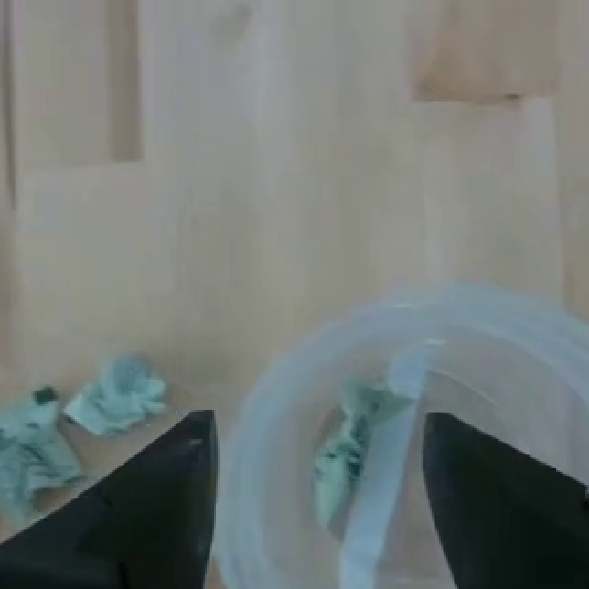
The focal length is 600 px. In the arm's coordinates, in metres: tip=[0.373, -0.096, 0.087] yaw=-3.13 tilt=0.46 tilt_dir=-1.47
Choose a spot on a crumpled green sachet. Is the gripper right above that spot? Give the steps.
Crumpled green sachet: at (353, 449)
Going straight down, the gripper lands at: (312, 421)
Error right in the picture ≈ 0.013 m
Error up in the picture ≈ -0.008 m
Picture right, in the arm's axes = (cos(yaw), sin(yaw)) = (cos(-3.13), sin(-3.13)) = (-1.000, -0.012)
Picture up, in the arm's axes = (-sin(yaw), cos(yaw)) = (0.012, -1.000)
Move = error right * picture right + error up * picture up = 0.013 * (-1.000, -0.012) + (-0.008) * (0.012, -1.000) = (-0.013, 0.008) m
New position = tip + move = (0.373, -0.096) + (-0.013, 0.008) = (0.360, -0.088) m
Distance to move = sqrt((-0.013)^2 + 0.008^2) = 0.015 m
Lined up (within 0.02 m)? 0.015 < 0.02, so yes
